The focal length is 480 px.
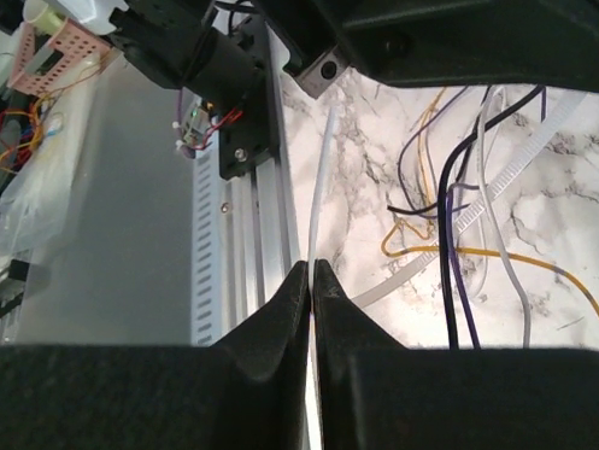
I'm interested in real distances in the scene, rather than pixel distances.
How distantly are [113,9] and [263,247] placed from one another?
0.694 ft

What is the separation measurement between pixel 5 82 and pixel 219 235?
101.7 cm

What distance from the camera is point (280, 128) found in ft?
1.396

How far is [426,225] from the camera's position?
0.294m

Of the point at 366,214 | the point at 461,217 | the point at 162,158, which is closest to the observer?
the point at 461,217

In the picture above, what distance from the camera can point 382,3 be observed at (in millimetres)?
125

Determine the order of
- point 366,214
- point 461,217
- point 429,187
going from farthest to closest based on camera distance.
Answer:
point 366,214
point 429,187
point 461,217

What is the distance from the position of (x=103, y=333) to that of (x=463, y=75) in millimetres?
491

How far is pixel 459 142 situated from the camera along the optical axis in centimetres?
29.6

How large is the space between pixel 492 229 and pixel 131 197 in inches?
17.24

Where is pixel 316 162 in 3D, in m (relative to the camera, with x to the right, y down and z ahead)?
(0.014, -0.050, 0.379)

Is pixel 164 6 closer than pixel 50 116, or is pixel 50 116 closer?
pixel 164 6

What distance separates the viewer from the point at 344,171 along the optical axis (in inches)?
14.00

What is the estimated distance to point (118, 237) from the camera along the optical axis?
1.842ft

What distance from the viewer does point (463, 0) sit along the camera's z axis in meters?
0.104

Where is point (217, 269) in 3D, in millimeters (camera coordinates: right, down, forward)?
(-71, 39, 418)

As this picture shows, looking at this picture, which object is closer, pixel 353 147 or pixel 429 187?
pixel 429 187

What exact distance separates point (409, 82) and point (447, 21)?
2.3 centimetres

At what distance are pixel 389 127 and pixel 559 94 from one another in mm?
114

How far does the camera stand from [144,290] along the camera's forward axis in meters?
0.488

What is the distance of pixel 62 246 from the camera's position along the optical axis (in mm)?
654

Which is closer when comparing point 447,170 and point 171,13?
point 171,13

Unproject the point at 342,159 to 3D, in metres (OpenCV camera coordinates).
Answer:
(0.034, -0.050, 0.361)
